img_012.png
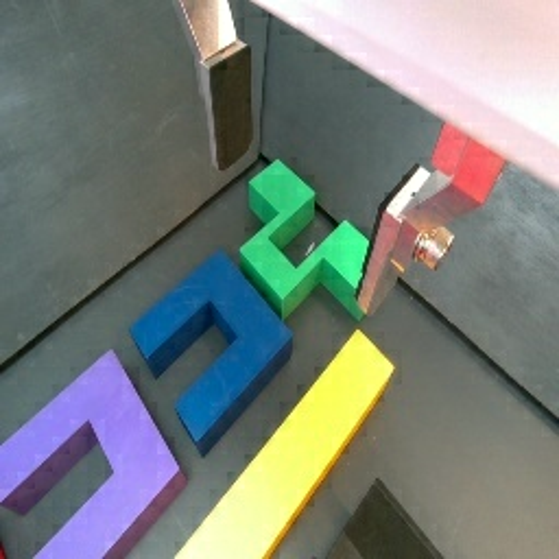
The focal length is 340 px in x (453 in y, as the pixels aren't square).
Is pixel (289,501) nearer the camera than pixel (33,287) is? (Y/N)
Y.

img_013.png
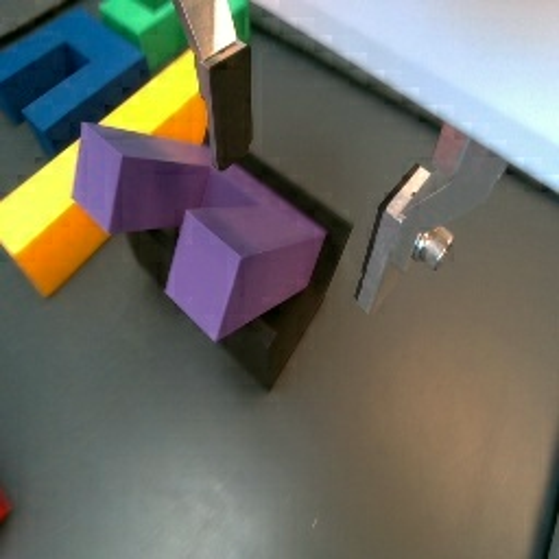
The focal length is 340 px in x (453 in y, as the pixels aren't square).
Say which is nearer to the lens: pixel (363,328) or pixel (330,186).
pixel (363,328)

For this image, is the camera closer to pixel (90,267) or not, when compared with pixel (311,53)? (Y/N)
Y.

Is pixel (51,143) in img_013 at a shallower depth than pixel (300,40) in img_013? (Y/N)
Y.

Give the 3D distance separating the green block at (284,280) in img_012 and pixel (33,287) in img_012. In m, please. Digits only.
0.230

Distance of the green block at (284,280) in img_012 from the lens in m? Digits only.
0.314

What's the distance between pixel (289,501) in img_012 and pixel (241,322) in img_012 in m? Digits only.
0.114

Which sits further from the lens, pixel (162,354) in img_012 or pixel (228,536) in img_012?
pixel (162,354) in img_012

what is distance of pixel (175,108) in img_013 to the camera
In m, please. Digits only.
0.256

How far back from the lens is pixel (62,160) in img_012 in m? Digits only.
0.317

